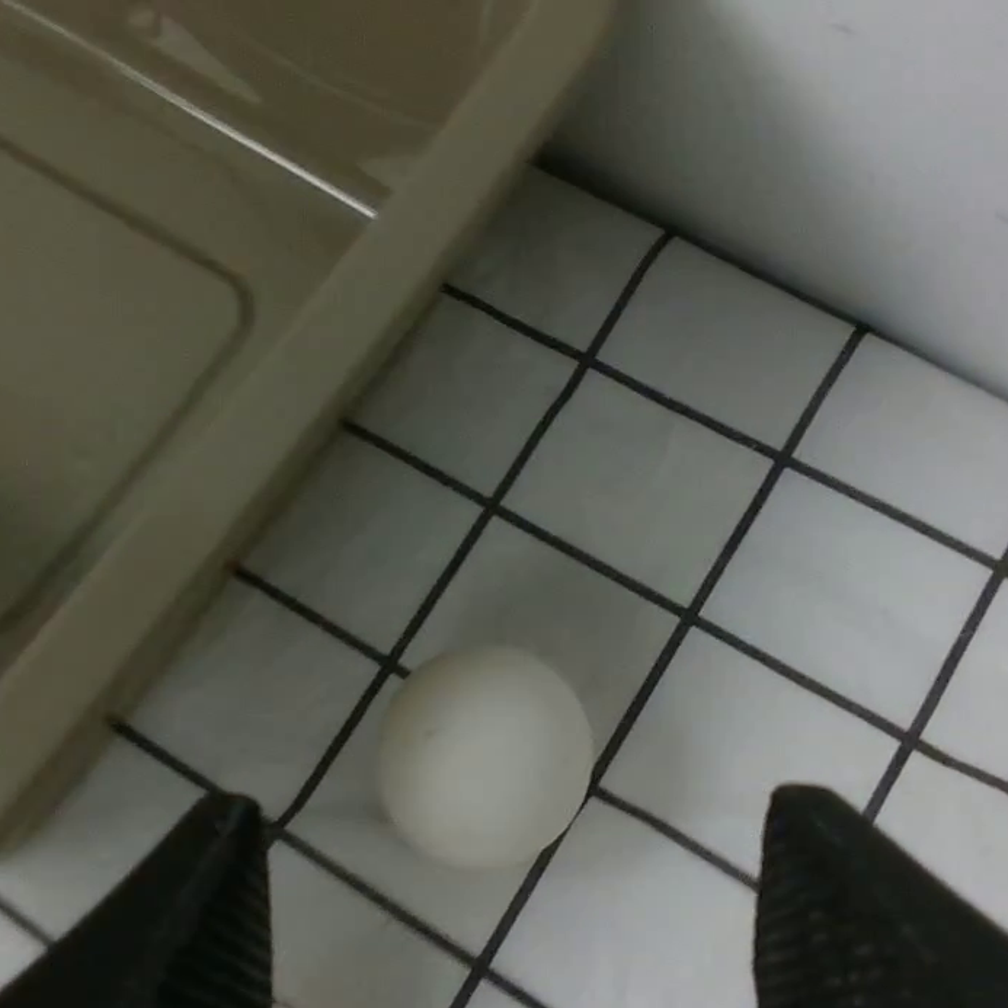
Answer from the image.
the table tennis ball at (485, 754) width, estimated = 4 cm
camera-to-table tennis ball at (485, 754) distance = 25 cm
